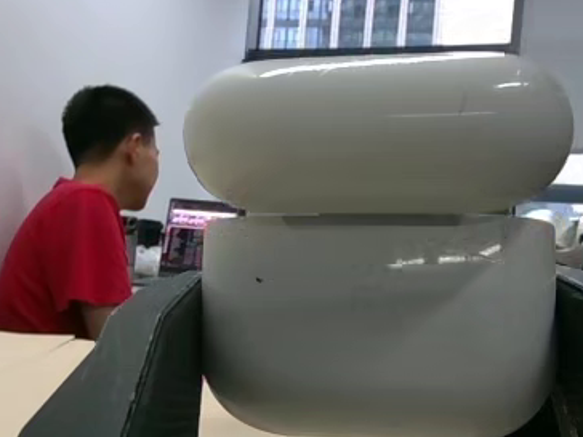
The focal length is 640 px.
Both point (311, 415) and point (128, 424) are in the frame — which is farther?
point (311, 415)

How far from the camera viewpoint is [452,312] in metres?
0.08

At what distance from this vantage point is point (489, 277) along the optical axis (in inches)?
3.30

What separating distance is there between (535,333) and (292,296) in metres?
0.03

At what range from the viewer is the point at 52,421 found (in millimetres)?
64

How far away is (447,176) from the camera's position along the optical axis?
0.08 m

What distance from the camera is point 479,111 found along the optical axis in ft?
0.26

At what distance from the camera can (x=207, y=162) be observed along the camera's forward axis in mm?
85

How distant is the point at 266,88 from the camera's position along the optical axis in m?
0.08

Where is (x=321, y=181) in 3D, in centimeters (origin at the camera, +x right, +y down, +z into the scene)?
(0.4, -0.5, 8.4)

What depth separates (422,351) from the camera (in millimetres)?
84

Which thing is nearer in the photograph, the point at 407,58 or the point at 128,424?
the point at 128,424

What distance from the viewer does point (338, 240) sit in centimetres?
8.7

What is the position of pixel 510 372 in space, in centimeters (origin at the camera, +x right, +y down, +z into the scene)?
(2.9, 2.0, 8.3)

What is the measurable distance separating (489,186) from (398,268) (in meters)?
0.02

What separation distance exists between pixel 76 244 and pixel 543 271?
108.7 centimetres

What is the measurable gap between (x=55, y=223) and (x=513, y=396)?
3.691 ft

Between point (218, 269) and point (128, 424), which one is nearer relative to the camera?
point (128, 424)

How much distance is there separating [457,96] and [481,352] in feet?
0.11

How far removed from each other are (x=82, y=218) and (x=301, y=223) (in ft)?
3.56

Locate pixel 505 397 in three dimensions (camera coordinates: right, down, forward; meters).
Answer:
(0.028, 0.024, 0.083)
